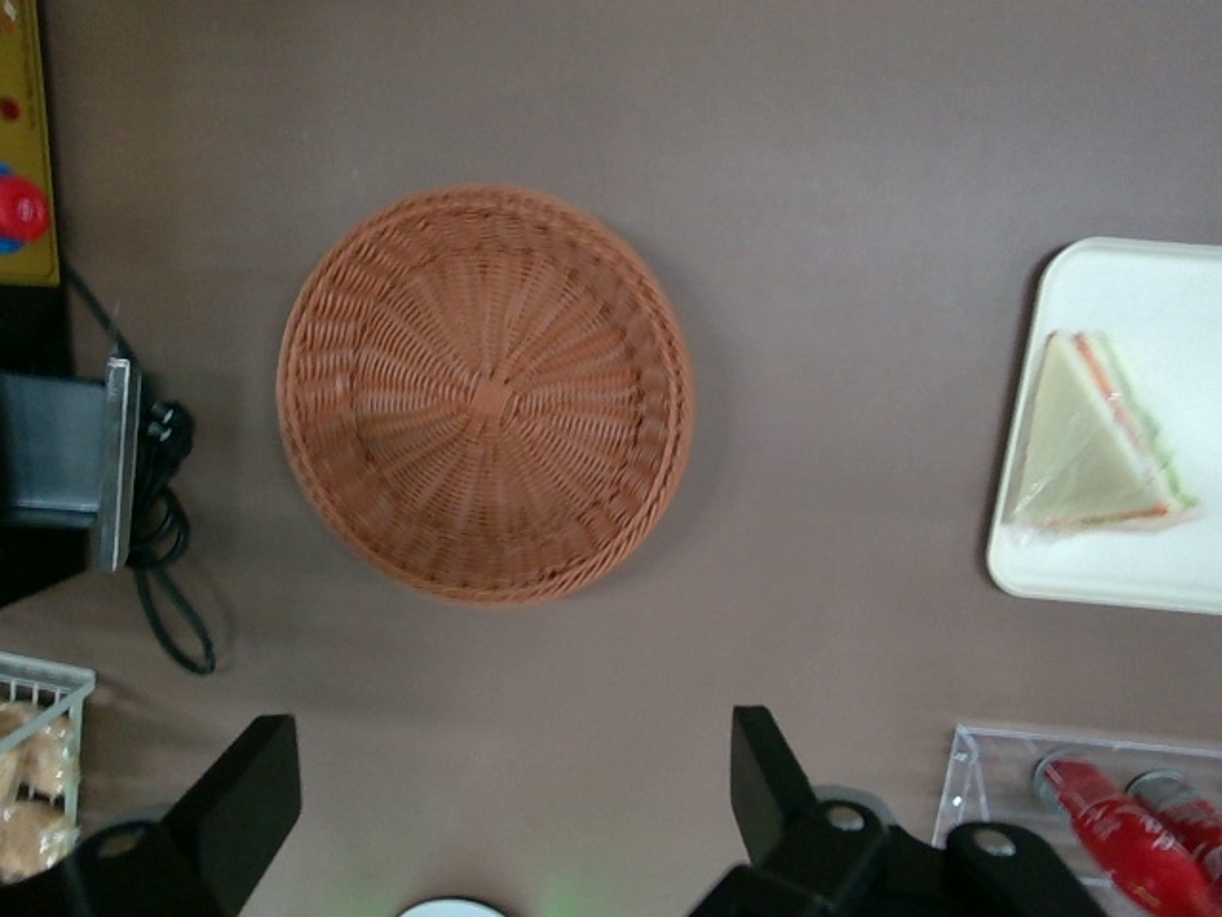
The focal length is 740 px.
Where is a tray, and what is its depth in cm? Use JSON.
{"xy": [1146, 289], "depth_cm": 52.9}
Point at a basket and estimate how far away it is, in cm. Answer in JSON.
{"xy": [485, 394], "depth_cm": 55.8}
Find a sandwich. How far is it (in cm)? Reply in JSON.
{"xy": [1087, 442], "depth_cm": 55.3}
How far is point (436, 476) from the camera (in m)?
0.57
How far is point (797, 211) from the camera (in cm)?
53.3
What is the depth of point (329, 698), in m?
0.63
